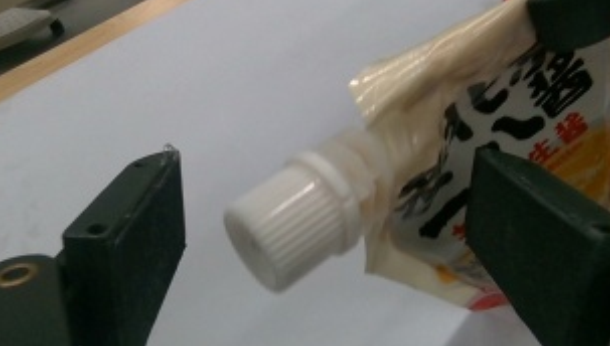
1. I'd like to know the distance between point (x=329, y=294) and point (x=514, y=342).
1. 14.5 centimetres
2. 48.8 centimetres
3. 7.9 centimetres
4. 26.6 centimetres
3.
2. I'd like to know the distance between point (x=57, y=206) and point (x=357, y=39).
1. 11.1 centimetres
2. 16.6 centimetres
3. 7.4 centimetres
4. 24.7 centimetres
4.
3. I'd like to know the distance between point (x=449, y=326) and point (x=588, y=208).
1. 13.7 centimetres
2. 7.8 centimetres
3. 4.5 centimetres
1.
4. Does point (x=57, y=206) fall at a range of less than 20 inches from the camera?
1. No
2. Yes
2.
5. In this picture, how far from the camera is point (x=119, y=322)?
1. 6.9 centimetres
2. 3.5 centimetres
1.
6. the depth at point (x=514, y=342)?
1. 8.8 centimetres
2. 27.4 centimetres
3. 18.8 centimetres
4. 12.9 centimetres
3.
